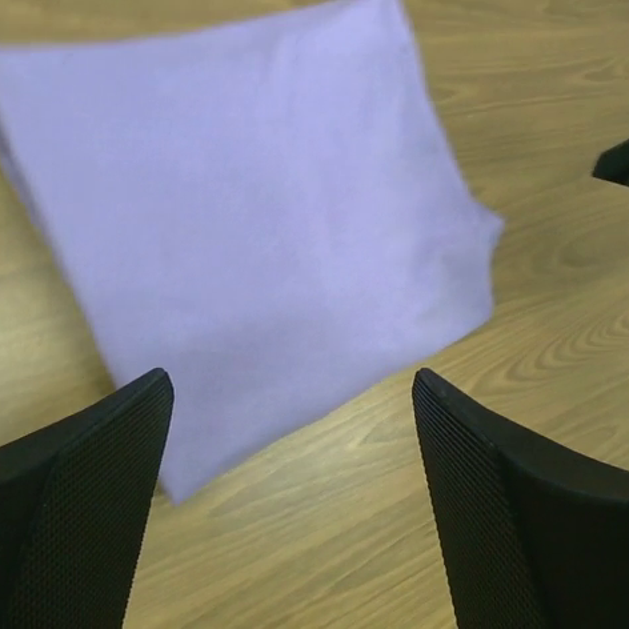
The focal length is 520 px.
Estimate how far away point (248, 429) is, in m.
0.272
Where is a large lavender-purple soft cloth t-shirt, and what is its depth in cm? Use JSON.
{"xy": [261, 223], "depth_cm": 29.7}
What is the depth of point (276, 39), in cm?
31.5
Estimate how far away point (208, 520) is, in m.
0.276
